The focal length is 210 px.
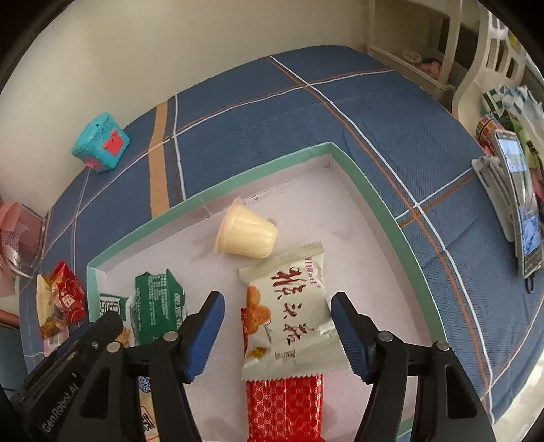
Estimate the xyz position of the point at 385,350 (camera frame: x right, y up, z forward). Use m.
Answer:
(0.042, -0.042, 0.064)

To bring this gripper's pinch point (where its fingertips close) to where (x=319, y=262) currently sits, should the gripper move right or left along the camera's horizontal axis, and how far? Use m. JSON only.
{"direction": "right", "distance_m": 0.029}

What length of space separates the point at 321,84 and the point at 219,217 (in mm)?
236

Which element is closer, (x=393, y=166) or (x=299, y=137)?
(x=393, y=166)

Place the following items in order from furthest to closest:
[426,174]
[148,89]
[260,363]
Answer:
1. [148,89]
2. [426,174]
3. [260,363]

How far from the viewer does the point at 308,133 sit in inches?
7.82

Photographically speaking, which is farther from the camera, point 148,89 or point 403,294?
point 148,89

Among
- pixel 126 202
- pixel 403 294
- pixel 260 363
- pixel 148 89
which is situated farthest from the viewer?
pixel 148 89

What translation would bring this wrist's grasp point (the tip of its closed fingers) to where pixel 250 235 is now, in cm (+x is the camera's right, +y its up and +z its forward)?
(-1.8, 3.9, 1.1)

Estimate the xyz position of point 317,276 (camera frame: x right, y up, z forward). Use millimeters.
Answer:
(27, -24, 133)

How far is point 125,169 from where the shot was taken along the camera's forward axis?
0.24 metres

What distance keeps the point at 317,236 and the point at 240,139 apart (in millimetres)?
139

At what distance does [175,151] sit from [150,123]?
145mm

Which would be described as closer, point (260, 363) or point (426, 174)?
point (260, 363)

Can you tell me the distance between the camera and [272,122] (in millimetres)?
213

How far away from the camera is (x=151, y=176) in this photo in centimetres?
21.9

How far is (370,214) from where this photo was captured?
14.8 cm

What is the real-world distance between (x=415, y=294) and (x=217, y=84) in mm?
399

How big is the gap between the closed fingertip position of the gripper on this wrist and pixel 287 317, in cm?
1.6

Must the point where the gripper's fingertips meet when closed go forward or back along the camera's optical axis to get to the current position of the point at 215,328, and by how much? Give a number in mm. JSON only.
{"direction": "back", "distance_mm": 34}

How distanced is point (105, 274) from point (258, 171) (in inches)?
8.37

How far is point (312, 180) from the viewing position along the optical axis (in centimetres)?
17.7

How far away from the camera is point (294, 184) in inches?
7.03

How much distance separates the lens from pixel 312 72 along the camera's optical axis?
0.817ft

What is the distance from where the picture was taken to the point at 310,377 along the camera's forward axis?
11.7 cm

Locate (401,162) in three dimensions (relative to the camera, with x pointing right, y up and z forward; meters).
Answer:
(0.125, 0.076, 0.171)

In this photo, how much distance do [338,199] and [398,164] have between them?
0.08 meters
